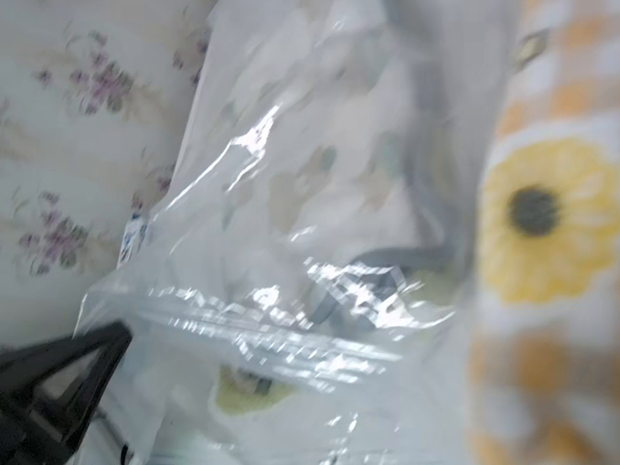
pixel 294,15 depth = 18.2 inches
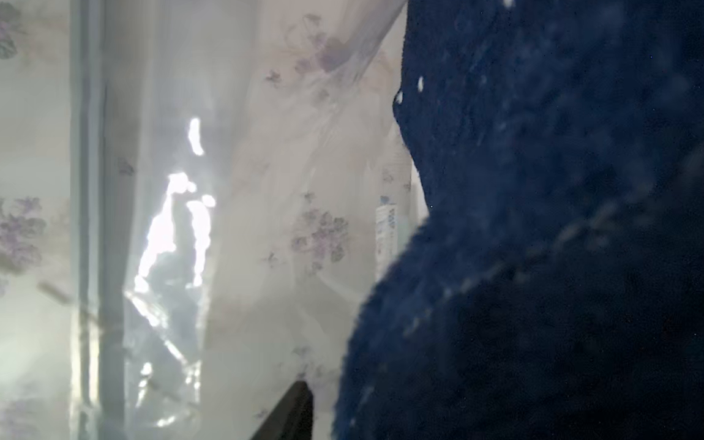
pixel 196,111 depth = 21.9 inches
